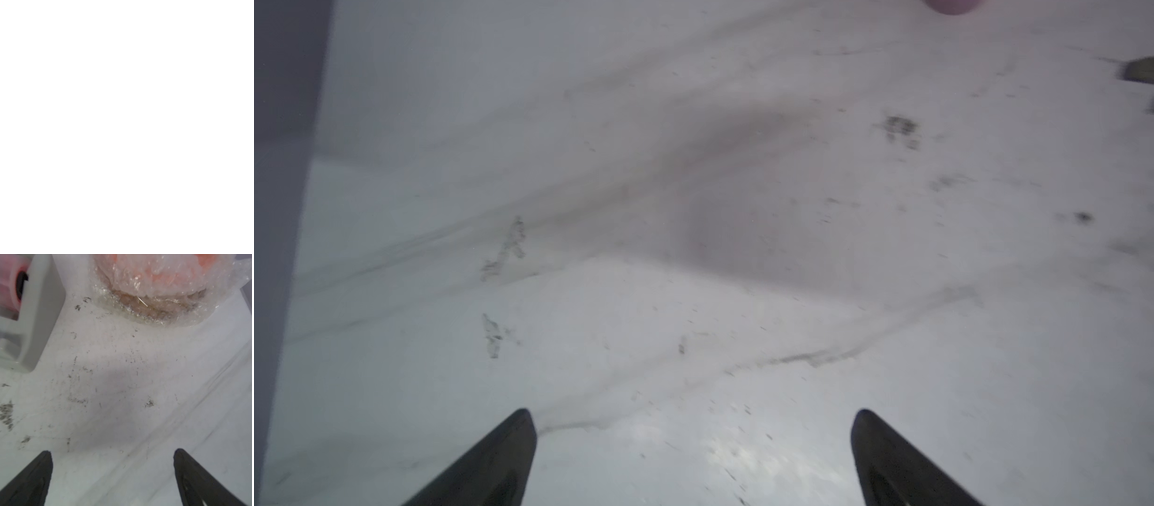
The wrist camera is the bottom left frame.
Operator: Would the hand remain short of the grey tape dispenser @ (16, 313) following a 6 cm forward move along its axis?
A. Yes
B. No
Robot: A
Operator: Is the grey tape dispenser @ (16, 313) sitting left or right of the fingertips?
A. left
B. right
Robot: A
